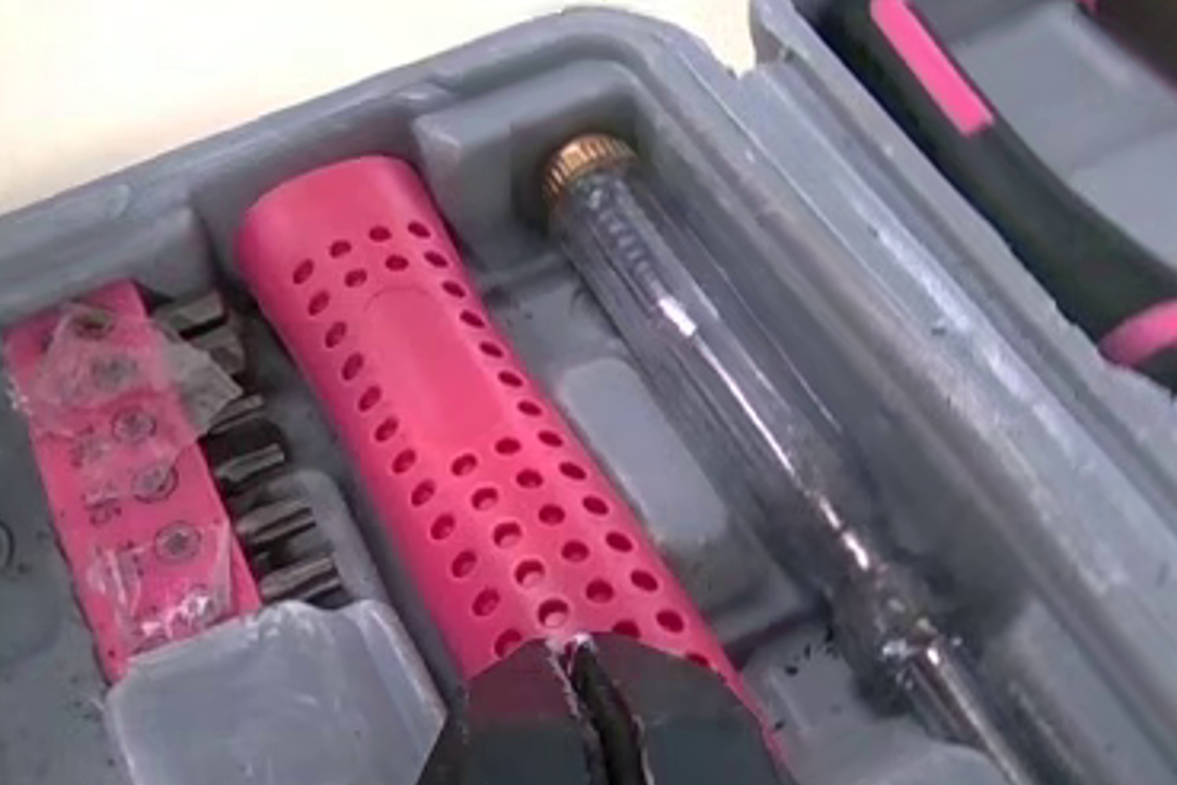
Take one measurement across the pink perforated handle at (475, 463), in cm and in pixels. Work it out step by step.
Real span ~ 2.0 cm
Edges: (382, 524), (556, 411)
Span in pixels = sqrt((556 - 382)**2 + (524 - 411)**2) = 207 px
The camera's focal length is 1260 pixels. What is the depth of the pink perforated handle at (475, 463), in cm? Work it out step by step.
Depth = focal length * real span / span in pixels = 1260 * 2.0 / 207 = 12.2 cm
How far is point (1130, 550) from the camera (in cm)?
10.2
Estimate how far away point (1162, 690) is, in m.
0.10
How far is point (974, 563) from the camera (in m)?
0.11
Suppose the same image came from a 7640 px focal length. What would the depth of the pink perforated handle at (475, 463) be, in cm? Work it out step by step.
Depth = focal length * real span / span in pixels = 7640 * 2.0 / 207 = 73.8 cm
